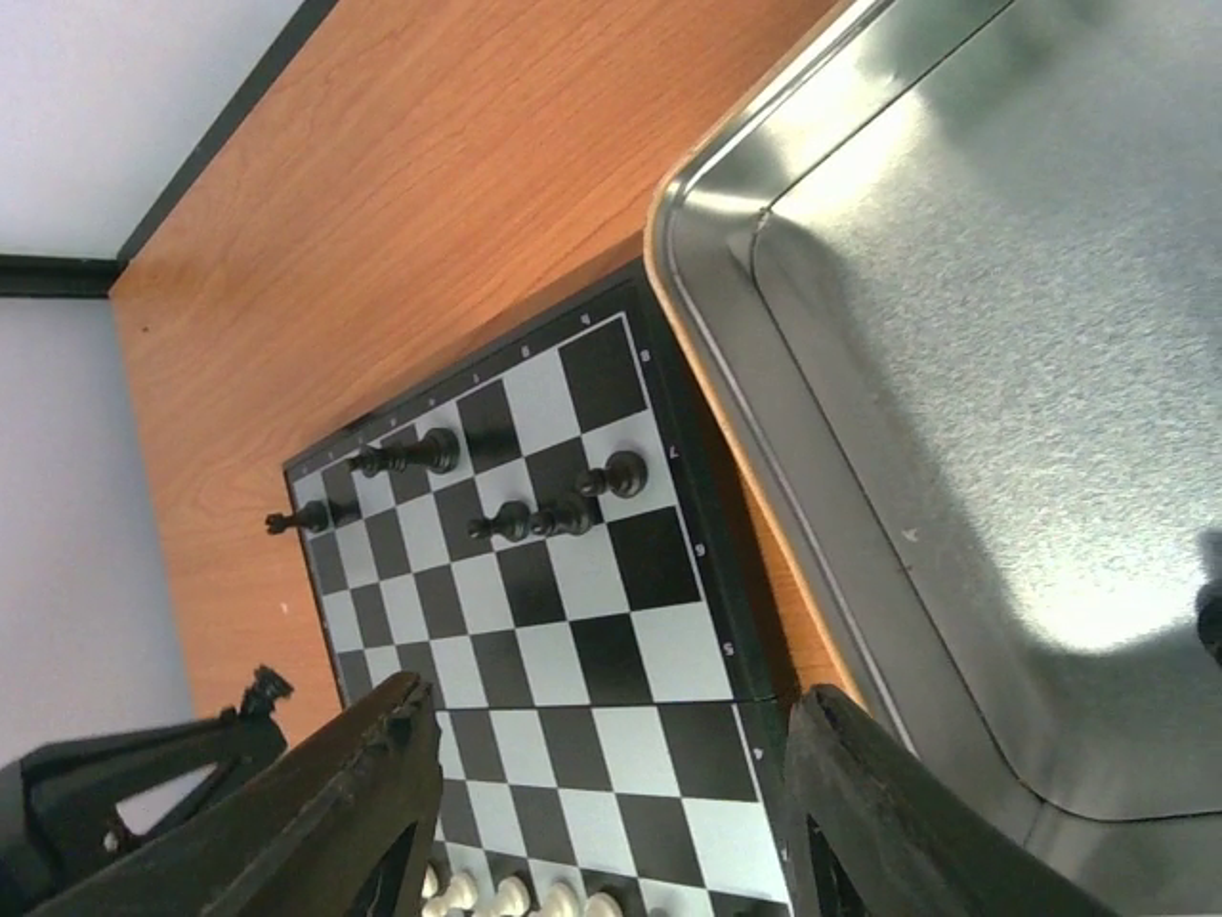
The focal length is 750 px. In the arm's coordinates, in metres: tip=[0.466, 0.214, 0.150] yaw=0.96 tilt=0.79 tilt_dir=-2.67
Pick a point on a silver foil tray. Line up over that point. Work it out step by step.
Silver foil tray: pixel (936, 266)
Going straight down, the gripper lands at: (967, 521)
Gap right in the picture ≈ -0.011 m
Gap up in the picture ≈ 0.066 m
Picture right, in the arm's axes = (cos(yaw), sin(yaw)) = (cos(0.96), sin(0.96)) = (0.574, 0.819)
Picture up, in the arm's axes = (-sin(yaw), cos(yaw)) = (-0.819, 0.574)
Move = gap right × picture right + gap up × picture up = -0.011 × (0.574, 0.819) + 0.066 × (-0.819, 0.574) = (-0.060, 0.029) m
New position = tip + move = (0.466, 0.214) + (-0.060, 0.029) = (0.406, 0.243) m
Distance to move = √((-0.060)² + 0.029²) = 0.067 m
Already lined up (within 0.02 m)? 0.067 ≥ 0.02, so no
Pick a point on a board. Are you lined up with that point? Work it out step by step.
Board: pixel (613, 688)
Going straight down, the gripper lands at: (967, 521)
Gap right in the picture ≈ -0.111 m
Gap up in the picture ≈ -0.074 m
Picture right, in the arm's axes = (cos(yaw), sin(yaw)) = (cos(0.96), sin(0.96)) = (0.574, 0.819)
Picture up, in the arm's axes = (-sin(yaw), cos(yaw)) = (-0.819, 0.574)
Move = gap right × picture right + gap up × picture up = -0.111 × (0.574, 0.819) + (-0.074) × (-0.819, 0.574) = (-0.003, -0.133) m
New position = tip + move = (0.466, 0.214) + (-0.003, -0.133) = (0.463, 0.081) m
Distance to move = √((-0.003)² + (-0.133)²) = 0.133 m
Lined up (within 0.02 m)? 0.133 ≥ 0.02, so no
